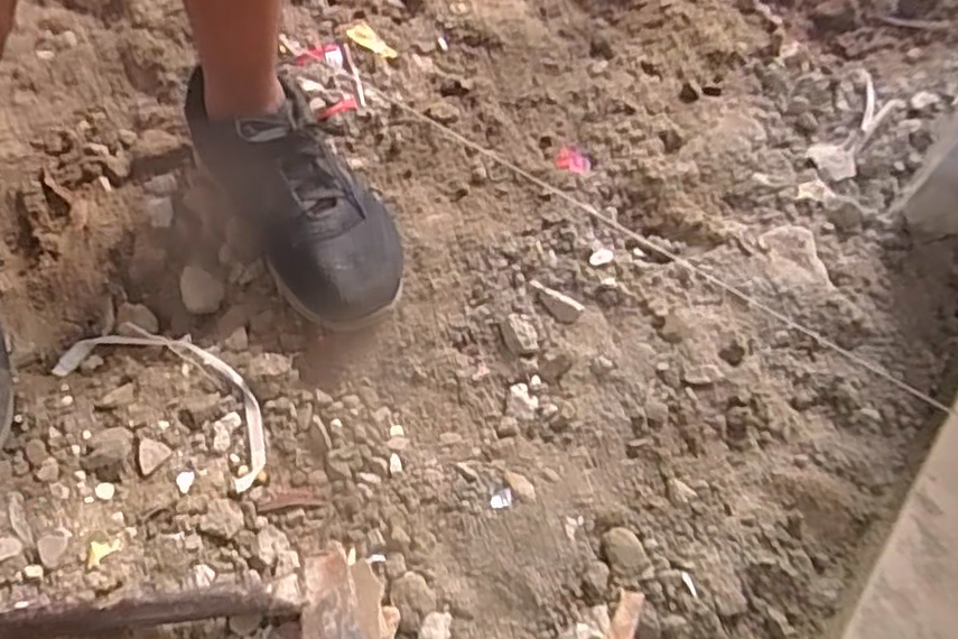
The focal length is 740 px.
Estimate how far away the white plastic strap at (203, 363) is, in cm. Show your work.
Edges: (68, 348), (265, 475)
True size ~ 18.1 cm
Apparent size = sqrt((265 - 68)**2 + (475 - 348)**2) = 234 px
Depth = focal length * true size / apparent size = 740 * 18.1 / 234 = 57.2 cm
